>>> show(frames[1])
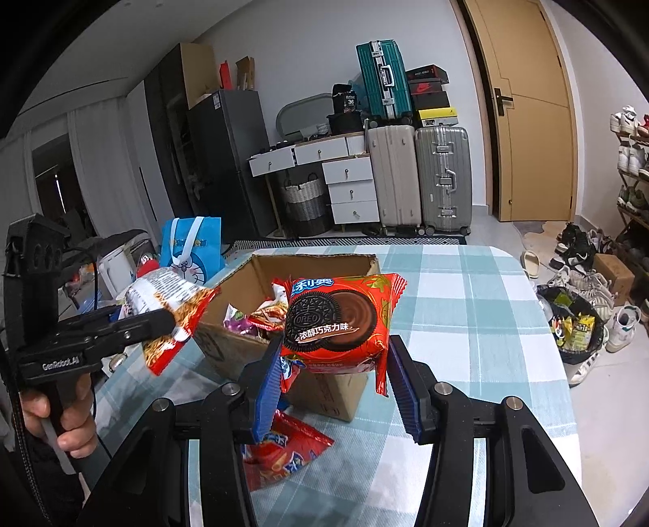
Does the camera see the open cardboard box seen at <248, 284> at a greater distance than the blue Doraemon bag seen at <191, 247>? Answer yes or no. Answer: No.
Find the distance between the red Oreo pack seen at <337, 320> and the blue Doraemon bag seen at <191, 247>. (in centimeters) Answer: About 70.2 cm.
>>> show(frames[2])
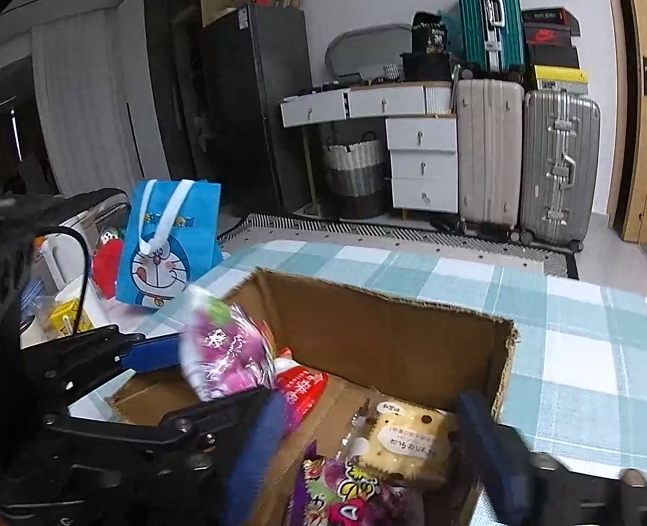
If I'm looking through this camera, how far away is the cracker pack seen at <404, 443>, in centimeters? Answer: About 18.6 cm.
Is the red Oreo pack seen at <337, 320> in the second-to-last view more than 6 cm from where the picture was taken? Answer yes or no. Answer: Yes.
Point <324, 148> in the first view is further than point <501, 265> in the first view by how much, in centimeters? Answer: About 130.7 cm.
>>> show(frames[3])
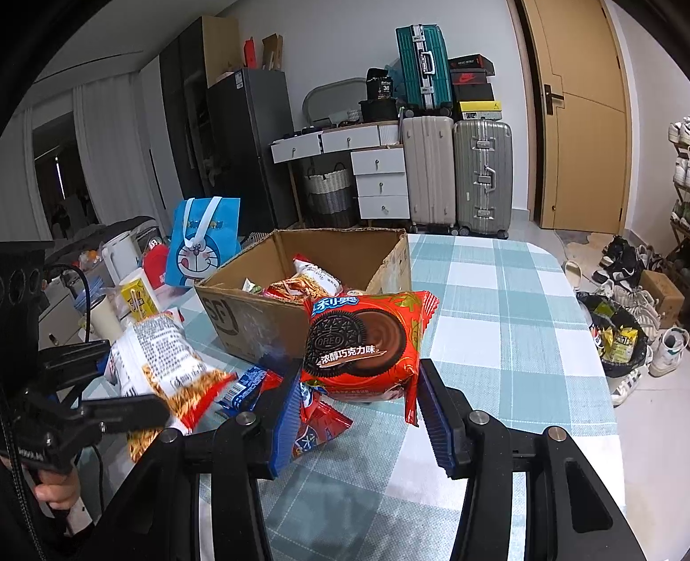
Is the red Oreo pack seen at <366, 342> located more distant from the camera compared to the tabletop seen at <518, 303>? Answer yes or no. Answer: No.
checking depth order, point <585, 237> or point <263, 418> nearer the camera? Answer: Point <263, 418>.
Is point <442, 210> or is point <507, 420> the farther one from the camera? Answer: Point <442, 210>.
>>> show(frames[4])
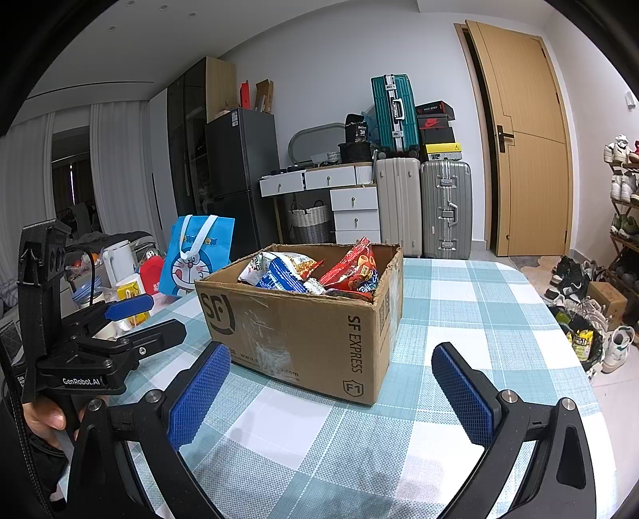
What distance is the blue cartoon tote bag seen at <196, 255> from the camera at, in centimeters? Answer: About 66.0 cm.
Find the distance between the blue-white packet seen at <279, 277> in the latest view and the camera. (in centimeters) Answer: About 26.2 cm.
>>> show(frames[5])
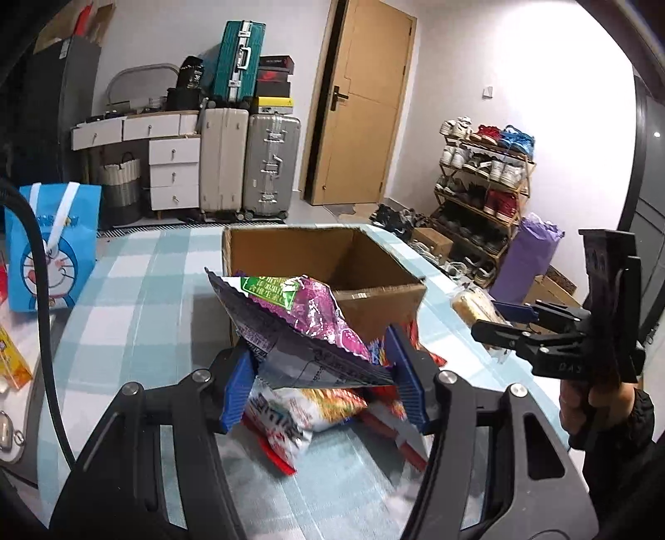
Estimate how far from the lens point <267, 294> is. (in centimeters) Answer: About 10.6 cm.
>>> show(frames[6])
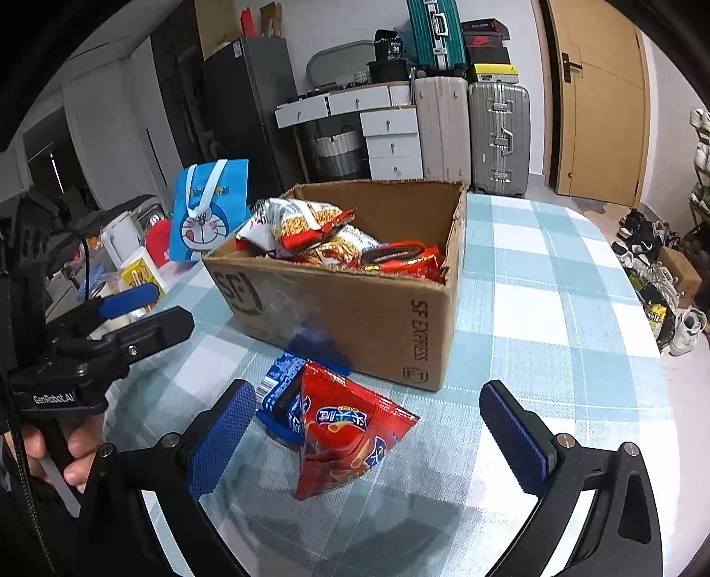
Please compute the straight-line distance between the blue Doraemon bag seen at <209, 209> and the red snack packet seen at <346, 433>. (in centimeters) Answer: About 66.5 cm.
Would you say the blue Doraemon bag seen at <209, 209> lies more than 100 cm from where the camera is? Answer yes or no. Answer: No.
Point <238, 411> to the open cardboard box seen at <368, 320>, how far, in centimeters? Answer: About 10.3 cm.
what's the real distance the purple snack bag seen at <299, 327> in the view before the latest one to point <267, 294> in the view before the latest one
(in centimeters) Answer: About 2.0 cm.
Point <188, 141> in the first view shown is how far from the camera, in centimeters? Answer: About 208.7 cm.
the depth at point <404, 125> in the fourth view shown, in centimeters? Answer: About 151.3 cm.
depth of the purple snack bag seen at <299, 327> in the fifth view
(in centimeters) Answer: About 9.9 cm.
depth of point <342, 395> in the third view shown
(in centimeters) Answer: About 10.6 cm.
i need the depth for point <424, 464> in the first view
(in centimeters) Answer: About 17.8 cm.
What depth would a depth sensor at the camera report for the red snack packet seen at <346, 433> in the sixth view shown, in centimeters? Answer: About 13.1 cm.
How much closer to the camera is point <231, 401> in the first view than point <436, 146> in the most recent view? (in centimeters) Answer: 142.8 cm.
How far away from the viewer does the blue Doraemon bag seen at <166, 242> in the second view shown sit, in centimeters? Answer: About 60.1 cm.
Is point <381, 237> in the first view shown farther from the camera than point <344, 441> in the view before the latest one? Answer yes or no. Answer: Yes.
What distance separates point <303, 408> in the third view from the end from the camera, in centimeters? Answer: About 21.4 cm.
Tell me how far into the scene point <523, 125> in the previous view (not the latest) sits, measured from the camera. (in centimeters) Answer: About 171.3 cm.
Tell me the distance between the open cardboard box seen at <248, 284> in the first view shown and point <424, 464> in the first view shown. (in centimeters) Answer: About 34.6 cm.
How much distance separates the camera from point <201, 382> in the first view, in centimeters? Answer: About 31.5 cm.
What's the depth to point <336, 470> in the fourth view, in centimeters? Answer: About 14.9 cm.
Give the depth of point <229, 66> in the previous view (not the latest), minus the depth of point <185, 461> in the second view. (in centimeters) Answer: 170.6 cm.
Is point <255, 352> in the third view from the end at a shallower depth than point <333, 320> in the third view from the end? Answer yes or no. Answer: No.
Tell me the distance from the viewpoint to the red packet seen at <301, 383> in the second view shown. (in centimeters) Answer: About 25.5 cm.
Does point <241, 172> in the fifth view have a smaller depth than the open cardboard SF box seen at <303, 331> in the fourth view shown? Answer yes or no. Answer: No.
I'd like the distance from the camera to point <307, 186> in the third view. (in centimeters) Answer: About 215.0 cm.
